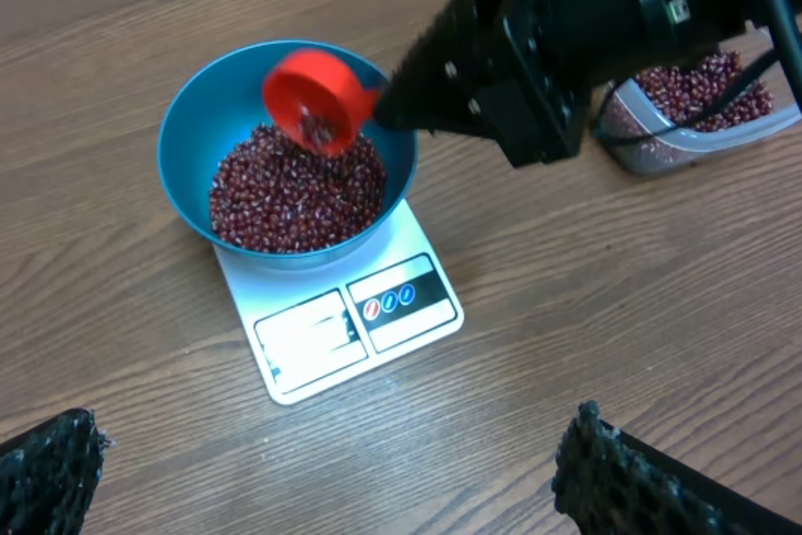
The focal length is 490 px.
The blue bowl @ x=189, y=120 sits 296 mm from the gripper's fingertips.
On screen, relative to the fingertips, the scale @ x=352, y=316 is higher.
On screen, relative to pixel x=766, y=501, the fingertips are higher.
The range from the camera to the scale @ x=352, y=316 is 356 mm.
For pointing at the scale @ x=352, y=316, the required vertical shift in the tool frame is down.
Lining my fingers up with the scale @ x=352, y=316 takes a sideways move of 10 mm to the right.
